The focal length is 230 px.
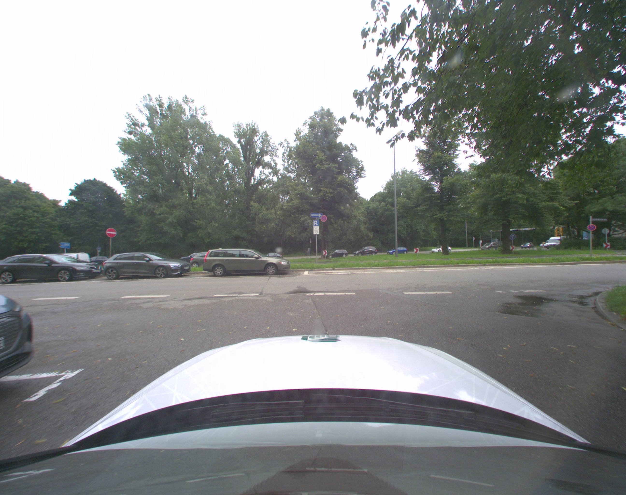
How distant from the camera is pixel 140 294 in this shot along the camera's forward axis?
8339mm

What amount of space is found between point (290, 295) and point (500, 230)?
34.6 m

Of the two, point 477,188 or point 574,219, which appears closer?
point 477,188

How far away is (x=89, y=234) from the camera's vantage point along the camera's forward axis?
1563 inches

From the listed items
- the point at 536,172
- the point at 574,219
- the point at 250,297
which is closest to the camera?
the point at 536,172

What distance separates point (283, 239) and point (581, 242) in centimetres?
5043

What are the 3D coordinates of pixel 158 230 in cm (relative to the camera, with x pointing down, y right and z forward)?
(-291, -2947, 4336)

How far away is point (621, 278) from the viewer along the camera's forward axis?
31.5 ft

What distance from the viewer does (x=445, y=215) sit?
1074 inches

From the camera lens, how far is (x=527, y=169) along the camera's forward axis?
15.8 feet

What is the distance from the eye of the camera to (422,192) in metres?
29.9

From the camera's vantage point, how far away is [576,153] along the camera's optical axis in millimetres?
3129

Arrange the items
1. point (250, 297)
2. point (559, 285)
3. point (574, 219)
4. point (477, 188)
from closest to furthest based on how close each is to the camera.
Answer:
point (477, 188), point (250, 297), point (559, 285), point (574, 219)

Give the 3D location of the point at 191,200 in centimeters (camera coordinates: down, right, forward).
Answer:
(-883, -2468, 4605)

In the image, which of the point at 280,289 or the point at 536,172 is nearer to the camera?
the point at 536,172

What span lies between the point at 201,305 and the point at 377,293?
5.24 metres

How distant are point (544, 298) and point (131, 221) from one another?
189 ft

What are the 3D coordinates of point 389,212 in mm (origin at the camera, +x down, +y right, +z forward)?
(-7423, 16091, 52292)

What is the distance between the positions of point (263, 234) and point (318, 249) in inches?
502

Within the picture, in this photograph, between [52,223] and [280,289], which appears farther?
[52,223]

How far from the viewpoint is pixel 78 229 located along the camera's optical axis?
3882cm

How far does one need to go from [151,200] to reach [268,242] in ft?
77.3

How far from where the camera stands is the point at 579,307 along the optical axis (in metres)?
5.50
